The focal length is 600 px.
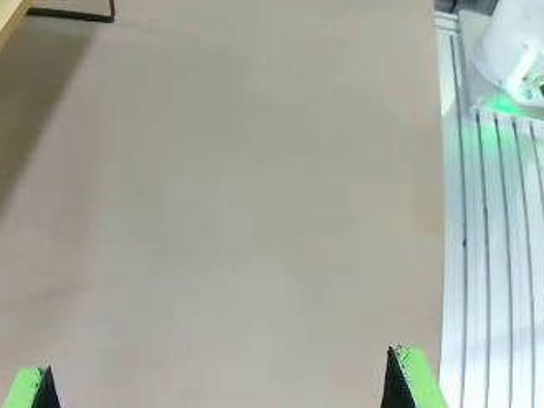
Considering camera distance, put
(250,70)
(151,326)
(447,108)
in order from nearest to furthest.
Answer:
(151,326)
(250,70)
(447,108)

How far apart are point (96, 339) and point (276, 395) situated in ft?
0.493

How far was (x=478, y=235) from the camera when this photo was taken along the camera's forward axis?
2.420 ft

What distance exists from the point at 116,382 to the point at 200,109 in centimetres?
29.6

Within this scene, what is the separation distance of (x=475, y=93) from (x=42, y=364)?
2.362ft

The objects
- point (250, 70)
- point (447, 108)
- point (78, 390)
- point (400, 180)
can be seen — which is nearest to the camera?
point (78, 390)

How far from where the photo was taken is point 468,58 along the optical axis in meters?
0.917

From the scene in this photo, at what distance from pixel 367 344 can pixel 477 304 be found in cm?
25.7

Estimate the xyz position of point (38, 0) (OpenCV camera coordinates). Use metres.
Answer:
(-0.294, -0.264, 0.700)

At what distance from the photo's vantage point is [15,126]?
22.75 inches

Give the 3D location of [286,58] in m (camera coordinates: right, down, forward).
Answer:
(0.019, -0.165, 0.671)

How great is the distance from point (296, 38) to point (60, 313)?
1.368 ft

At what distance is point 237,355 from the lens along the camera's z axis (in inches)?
18.33

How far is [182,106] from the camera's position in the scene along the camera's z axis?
0.613 meters

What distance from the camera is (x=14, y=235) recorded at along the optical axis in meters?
0.505

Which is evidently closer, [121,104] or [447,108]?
[121,104]

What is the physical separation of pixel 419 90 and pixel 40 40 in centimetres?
44.6

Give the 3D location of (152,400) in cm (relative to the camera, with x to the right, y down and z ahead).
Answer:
(-8.8, 15.1, 43.6)

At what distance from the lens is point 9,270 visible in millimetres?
484

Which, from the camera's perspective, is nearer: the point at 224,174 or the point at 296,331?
the point at 296,331

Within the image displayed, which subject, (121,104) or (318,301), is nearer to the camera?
(318,301)

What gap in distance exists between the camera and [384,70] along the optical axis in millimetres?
678

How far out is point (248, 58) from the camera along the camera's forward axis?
666 mm
